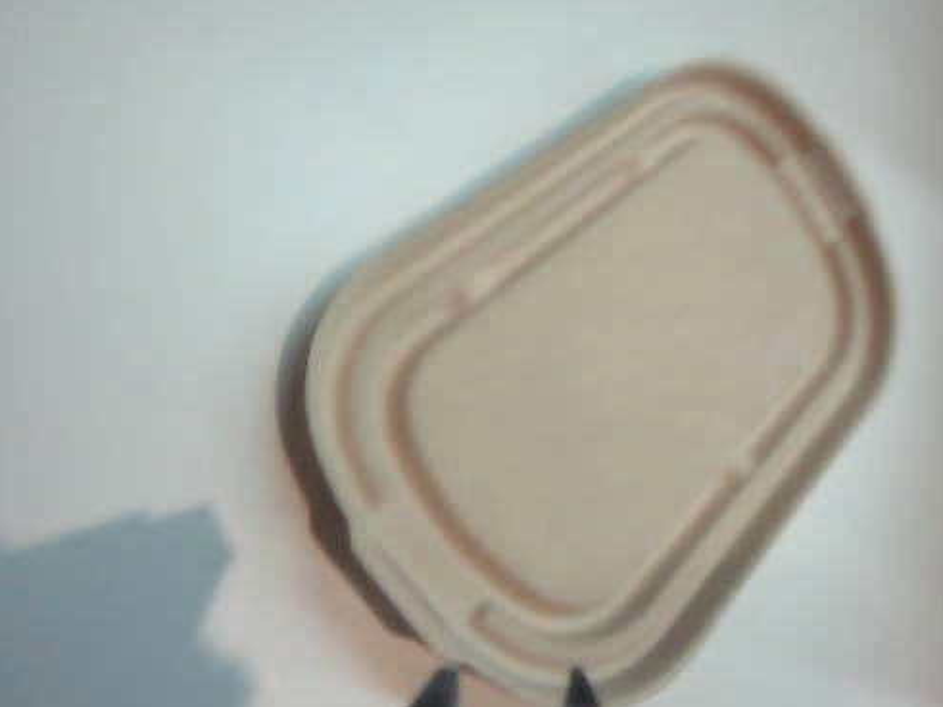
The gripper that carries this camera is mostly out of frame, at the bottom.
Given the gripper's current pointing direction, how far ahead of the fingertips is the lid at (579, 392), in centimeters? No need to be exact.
13cm
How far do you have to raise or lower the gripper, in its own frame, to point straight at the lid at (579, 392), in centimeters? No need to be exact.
4cm down
